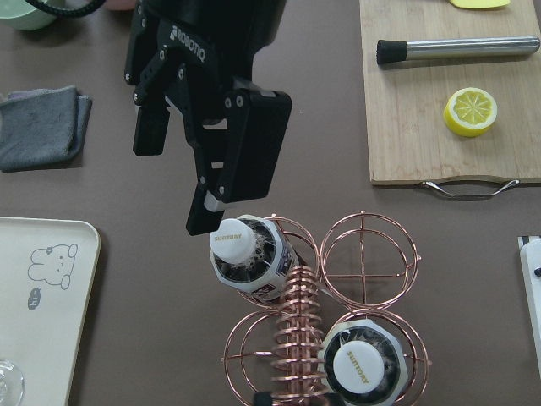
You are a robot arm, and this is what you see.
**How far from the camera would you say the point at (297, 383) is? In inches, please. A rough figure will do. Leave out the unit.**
12

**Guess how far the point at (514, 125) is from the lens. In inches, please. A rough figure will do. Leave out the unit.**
20

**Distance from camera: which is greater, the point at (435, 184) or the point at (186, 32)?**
point at (435, 184)

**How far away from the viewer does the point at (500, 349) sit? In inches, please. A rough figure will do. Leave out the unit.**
17

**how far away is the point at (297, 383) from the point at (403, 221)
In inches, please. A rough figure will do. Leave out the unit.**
11

